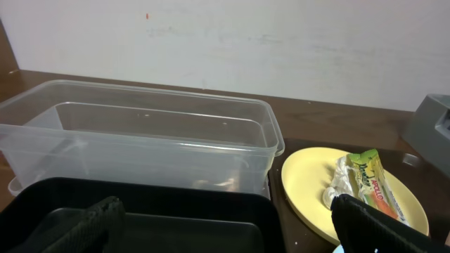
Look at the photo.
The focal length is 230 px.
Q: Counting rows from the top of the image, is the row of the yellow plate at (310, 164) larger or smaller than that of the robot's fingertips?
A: The row number is smaller for the yellow plate at (310, 164).
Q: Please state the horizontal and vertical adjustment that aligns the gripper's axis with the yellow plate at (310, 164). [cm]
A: It's 13.7 cm to the right and 14.7 cm down.
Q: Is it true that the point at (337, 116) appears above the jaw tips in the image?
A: Yes.
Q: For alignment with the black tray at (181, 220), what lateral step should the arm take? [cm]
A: From here, 5.2 cm to the left.
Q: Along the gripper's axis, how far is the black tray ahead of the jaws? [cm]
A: 12.2 cm or so.
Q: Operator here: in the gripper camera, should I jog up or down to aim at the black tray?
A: Down, in the camera frame.
